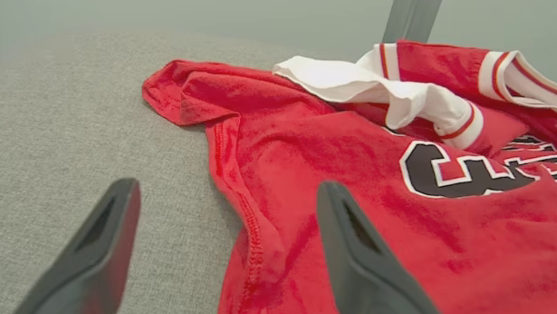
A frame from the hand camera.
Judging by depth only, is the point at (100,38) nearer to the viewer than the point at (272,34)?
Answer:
yes
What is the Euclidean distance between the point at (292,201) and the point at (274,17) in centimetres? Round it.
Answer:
approx. 62 cm
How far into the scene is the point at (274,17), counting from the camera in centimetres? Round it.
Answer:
approx. 80 cm
